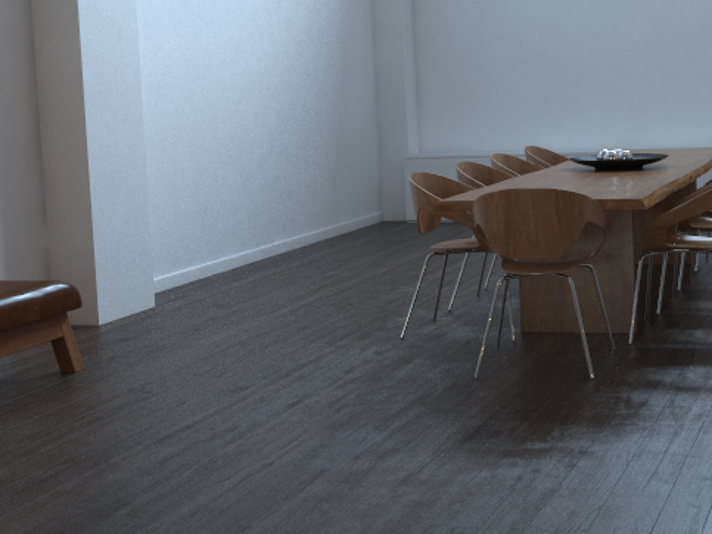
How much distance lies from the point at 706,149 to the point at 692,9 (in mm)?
2927

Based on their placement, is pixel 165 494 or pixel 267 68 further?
pixel 267 68

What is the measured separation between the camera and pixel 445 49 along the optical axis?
487 inches

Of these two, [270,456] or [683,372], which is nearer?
[270,456]

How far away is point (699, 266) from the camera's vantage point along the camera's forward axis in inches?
338

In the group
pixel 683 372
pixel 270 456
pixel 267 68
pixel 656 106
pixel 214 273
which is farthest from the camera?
pixel 656 106

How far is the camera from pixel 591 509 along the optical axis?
3932 millimetres

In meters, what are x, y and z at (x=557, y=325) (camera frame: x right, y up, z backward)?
(1.03, -0.30, -6.64)

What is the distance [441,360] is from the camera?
6159 mm

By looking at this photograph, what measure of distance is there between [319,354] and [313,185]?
4740 millimetres

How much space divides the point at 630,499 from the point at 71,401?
2739mm

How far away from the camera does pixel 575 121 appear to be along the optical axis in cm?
1198

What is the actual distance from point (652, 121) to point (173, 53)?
15.7 ft

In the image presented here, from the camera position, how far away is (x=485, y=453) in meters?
4.60

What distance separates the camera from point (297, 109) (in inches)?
424

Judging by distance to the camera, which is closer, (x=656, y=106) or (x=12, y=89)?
(x=12, y=89)

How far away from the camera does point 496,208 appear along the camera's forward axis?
5.65 meters

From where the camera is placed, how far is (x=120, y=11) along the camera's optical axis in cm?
782

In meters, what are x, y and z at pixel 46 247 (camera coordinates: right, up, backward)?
(-1.75, 0.12, -7.72)

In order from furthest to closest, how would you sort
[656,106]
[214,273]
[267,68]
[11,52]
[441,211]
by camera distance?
[656,106], [267,68], [214,273], [11,52], [441,211]

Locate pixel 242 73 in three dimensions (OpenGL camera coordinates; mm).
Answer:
(-844, 1454, -9881)

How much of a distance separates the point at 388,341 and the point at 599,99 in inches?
232

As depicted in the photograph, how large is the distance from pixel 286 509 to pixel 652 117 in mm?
8359
